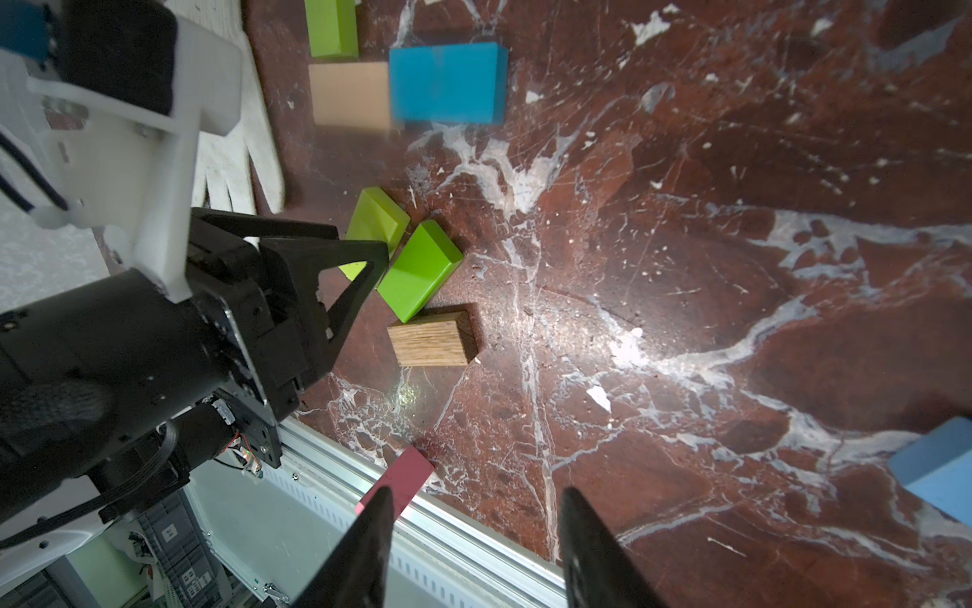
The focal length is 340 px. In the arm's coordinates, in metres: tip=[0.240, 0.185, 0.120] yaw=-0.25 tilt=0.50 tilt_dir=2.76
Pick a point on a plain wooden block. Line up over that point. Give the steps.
Plain wooden block: pixel (433, 340)
Spot straight below the gripper: (577, 329)
Offset right in the picture ≈ -0.086 m
Offset up in the picture ≈ -0.022 m
Picture right, in the arm's axes = (cos(yaw), sin(yaw)) = (cos(-0.25), sin(-0.25)) = (0.969, -0.247)
Picture up, in the arm's axes = (-sin(yaw), cos(yaw)) = (0.247, 0.969)
Move = offset right * picture right + offset up * picture up = -0.086 * (0.969, -0.247) + (-0.022) * (0.247, 0.969) = (-0.089, 0.000) m
New position = tip + move = (0.240, 0.185) + (-0.089, 0.000) = (0.151, 0.185) m
Length of the move = sqrt((-0.089)^2 + 0.000^2) = 0.089 m
Lined up before moving (within 0.02 m)? 0.089 >= 0.02, so no
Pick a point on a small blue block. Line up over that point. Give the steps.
Small blue block: pixel (447, 81)
Spot straight below the gripper: (577, 329)
Offset right in the picture ≈ -0.071 m
Offset up in the picture ≈ 0.112 m
Picture right, in the arm's axes = (cos(yaw), sin(yaw)) = (cos(-0.25), sin(-0.25)) = (0.969, -0.247)
Picture up, in the arm's axes = (-sin(yaw), cos(yaw)) = (0.247, 0.969)
Move = offset right * picture right + offset up * picture up = -0.071 * (0.969, -0.247) + 0.112 * (0.247, 0.969) = (-0.041, 0.126) m
New position = tip + move = (0.240, 0.185) + (-0.041, 0.126) = (0.199, 0.311) m
Length of the move = sqrt((-0.041)^2 + 0.126^2) = 0.133 m
Lined up before moving (within 0.02 m)? 0.133 >= 0.02, so no
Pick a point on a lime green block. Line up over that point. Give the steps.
Lime green block: pixel (430, 256)
Spot straight below the gripper: (577, 329)
Offset right in the picture ≈ -0.085 m
Offset up in the picture ≈ 0.030 m
Picture right, in the arm's axes = (cos(yaw), sin(yaw)) = (cos(-0.25), sin(-0.25)) = (0.969, -0.247)
Picture up, in the arm's axes = (-sin(yaw), cos(yaw)) = (0.247, 0.969)
Move = offset right * picture right + offset up * picture up = -0.085 * (0.969, -0.247) + 0.030 * (0.247, 0.969) = (-0.075, 0.050) m
New position = tip + move = (0.240, 0.185) + (-0.075, 0.050) = (0.165, 0.235) m
Length of the move = sqrt((-0.075)^2 + 0.050^2) = 0.090 m
Lined up before moving (within 0.02 m)? 0.090 >= 0.02, so no
